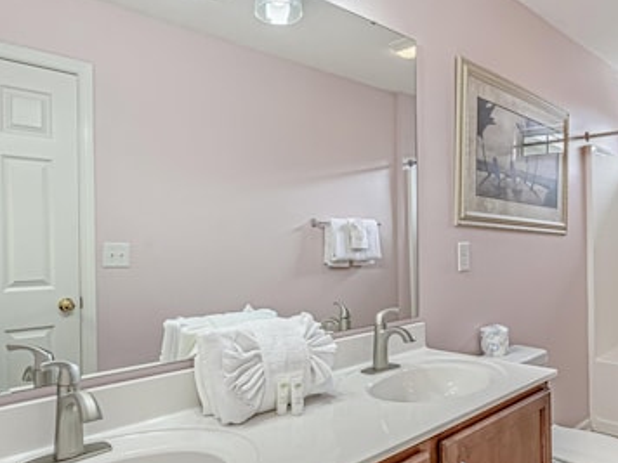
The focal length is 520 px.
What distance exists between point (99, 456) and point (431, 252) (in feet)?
4.32

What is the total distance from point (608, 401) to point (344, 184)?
2.36 metres

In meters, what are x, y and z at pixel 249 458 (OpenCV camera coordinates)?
(-0.11, 0.44, 1.02)

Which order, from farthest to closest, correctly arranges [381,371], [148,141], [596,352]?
[596,352], [381,371], [148,141]

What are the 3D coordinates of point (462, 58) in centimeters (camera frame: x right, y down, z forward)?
(65, -73, 212)

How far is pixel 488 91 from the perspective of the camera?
88.2 inches

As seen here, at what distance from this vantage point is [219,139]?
146 cm

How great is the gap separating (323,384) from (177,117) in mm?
779

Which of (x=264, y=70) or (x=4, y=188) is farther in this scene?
(x=264, y=70)

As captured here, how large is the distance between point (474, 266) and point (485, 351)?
0.37 meters

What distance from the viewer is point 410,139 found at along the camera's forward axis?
1.92 m

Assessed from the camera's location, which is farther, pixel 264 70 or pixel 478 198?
pixel 478 198

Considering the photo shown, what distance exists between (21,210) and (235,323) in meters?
0.55

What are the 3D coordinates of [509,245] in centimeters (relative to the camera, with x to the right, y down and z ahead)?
(96, 7, 236)

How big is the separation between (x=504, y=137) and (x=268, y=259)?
1384 mm

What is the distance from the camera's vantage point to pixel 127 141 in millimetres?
1310

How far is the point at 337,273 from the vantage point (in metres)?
1.72

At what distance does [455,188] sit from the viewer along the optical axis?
6.80 ft

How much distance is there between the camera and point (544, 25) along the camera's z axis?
2676 millimetres

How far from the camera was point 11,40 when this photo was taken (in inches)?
46.1

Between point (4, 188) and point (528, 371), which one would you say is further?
point (528, 371)

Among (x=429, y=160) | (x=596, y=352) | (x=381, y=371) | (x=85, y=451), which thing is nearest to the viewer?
(x=85, y=451)

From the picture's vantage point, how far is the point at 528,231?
246 centimetres
